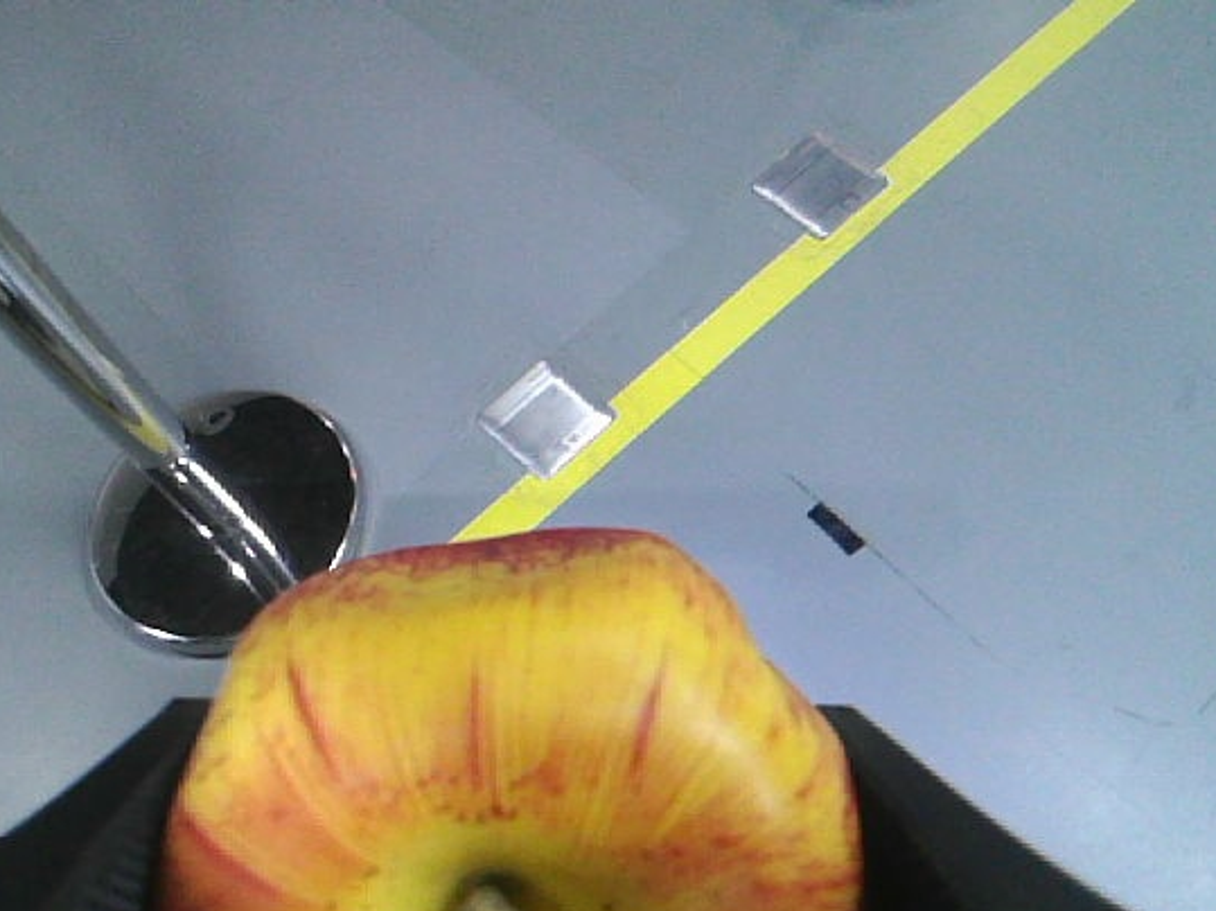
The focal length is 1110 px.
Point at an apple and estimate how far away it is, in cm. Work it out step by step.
Position in the image: (513, 824)
Endpoints: (172, 806), (853, 806)
Size in pixels = 853 - 172 = 681 px
Real size ≈ 5.9 cm
Distance = focal length * real size / size in pixels = 1110 * 5.9 / 681 = 9.6 cm
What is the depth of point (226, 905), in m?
0.091
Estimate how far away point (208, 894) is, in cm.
9.2
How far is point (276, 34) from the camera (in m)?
1.615
